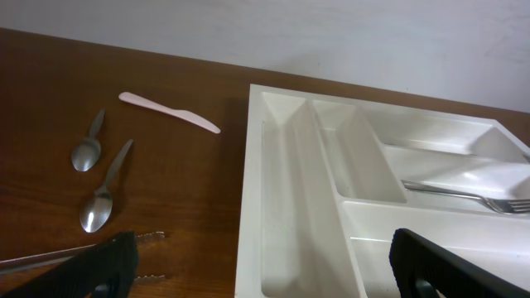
(1) Sweeping across the picture rightward, which of the spoon near (94, 214) or the fork near (503, 206) gets touched last?
Solution: the fork
(2) Is more or less of the fork near (503, 206) found on the photo's right half than on its left half?
Solution: more
